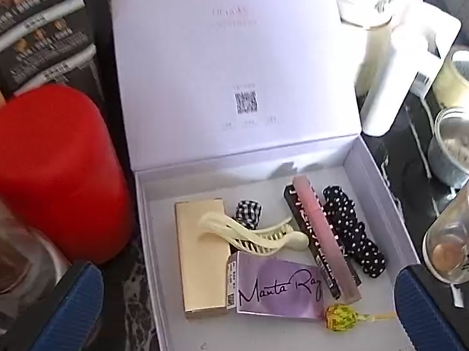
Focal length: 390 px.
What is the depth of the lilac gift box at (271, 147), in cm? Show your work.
Actual size ≈ 21.9 cm
Endpoints: (133, 171), (358, 133)
Size in pixels = sqrt((358 - 133)^2 + (171 - 133)^2) = 228 px
Distance from the camera = focal length * actual size / size in pixels = 390 * 21.9 / 228 = 37.5 cm
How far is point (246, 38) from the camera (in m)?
0.36
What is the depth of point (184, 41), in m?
0.35
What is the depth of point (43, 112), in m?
0.26
